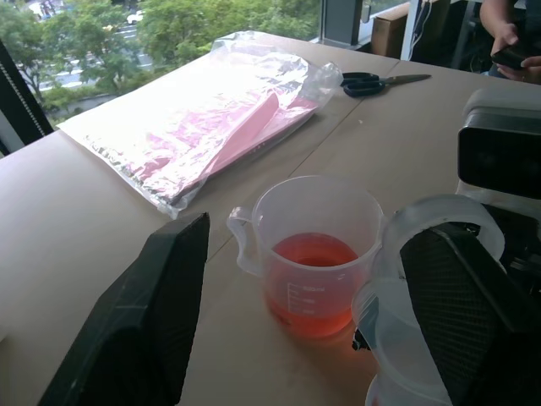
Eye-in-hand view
the spot at pixel (x=129, y=277)-to-taller cup located at (x=317, y=254) depth gap - 20.5 cm.
farthest of the spot at pixel (x=19, y=178) and the spot at pixel (x=483, y=283) - The spot at pixel (x=19, y=178).
the spot at pixel (x=210, y=211) distance to camera - 39.0 cm.
estimated depth of the spot at pixel (x=457, y=315) - 7.1 cm.
